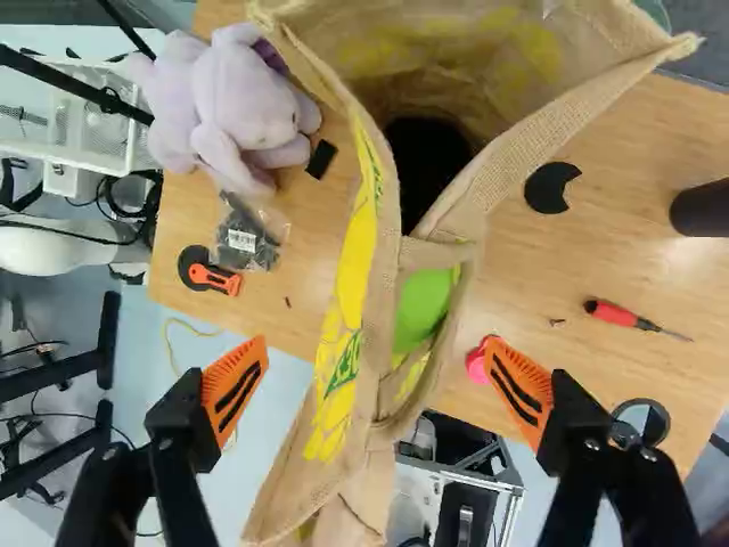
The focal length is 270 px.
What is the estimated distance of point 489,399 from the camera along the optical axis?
47.2cm

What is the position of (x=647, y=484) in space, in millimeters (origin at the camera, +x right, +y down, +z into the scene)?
(69, 51, 66)

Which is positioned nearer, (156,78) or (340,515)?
(340,515)

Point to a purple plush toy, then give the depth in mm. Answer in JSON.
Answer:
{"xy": [228, 107], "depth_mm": 327}

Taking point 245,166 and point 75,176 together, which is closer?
point 245,166

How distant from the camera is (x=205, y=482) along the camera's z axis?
4.724 feet

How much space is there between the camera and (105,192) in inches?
28.00

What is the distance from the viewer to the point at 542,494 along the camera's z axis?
113.4 cm

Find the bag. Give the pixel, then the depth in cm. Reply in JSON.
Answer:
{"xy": [381, 456], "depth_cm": 22.3}

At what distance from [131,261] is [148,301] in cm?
78.3

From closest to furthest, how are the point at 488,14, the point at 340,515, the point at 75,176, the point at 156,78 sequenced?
the point at 488,14 → the point at 340,515 → the point at 156,78 → the point at 75,176

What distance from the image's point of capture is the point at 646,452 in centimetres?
7.4

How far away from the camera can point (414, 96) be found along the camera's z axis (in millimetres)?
298

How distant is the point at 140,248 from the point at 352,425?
2.885 feet

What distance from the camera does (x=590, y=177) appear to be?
1.368ft

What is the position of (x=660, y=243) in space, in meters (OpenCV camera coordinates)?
(0.437, -0.063, 0.409)

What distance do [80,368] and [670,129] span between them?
2193mm

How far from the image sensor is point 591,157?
41.3 cm

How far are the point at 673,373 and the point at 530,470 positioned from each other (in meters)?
0.967
